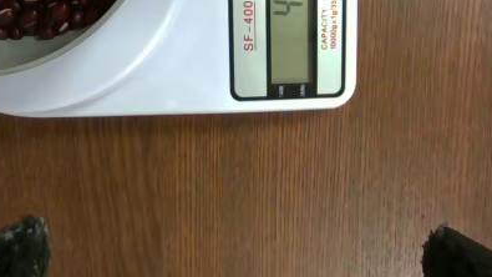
**Question:** vertical distance from gripper axis to the scale at (224, 39) (gripper frame) (meters)?
**Answer:** 0.017 metres up

**Question:** vertical distance from gripper axis to the display at (290, 60) (gripper frame) (meters)?
**Answer:** 0.006 metres up

**Question:** Do we move right or left to line up with the display at (290, 60)?
**Answer:** right

